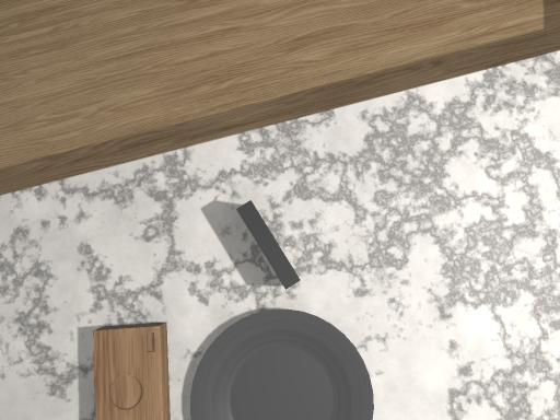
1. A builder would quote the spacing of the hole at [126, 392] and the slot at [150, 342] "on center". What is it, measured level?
roughly 2.9 inches
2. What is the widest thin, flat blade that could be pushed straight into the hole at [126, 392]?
roughly 1.8 inches
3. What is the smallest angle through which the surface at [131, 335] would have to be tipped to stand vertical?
roughly 90°
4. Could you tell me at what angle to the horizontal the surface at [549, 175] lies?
roughly 0°
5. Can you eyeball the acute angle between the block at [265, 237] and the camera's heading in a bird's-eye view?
roughly 34°
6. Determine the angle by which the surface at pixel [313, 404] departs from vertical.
roughly 90°
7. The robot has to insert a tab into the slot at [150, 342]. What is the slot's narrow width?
roughly 0.4 inches
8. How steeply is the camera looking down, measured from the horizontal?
roughly 84°
